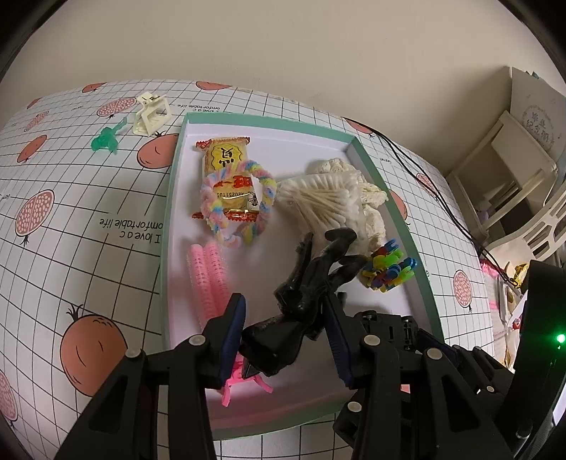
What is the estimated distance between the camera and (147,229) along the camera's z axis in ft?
0.512

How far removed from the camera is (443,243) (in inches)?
10.91

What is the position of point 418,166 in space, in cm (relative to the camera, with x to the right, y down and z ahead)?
(26.7, -12.9, 35.9)

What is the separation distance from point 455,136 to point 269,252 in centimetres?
58.3

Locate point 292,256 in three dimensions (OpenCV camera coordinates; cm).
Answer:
(0.8, 2.2, 18.1)

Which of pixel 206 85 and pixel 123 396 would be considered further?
pixel 206 85

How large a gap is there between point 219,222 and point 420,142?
544mm

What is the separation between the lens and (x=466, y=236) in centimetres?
32.1

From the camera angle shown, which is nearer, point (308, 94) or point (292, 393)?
point (292, 393)

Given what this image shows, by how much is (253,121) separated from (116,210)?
0.180 metres

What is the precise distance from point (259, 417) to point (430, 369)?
0.370ft

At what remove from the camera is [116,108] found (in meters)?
0.229

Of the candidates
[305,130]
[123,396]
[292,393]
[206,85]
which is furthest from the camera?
[206,85]

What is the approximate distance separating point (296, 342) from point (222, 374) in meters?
0.040

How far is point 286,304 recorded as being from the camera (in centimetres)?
10.2

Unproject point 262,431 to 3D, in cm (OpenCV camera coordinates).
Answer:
(-1.2, 11.3, 8.4)

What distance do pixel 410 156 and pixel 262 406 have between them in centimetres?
49.3

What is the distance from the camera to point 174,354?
0.205 feet

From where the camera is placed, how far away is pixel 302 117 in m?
0.329

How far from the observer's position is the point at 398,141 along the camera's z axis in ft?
1.500

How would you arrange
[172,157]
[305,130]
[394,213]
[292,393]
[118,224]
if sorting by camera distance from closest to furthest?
[292,393] → [118,224] → [172,157] → [394,213] → [305,130]

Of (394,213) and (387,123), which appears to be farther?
(387,123)

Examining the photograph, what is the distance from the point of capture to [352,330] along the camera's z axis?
0.079 m
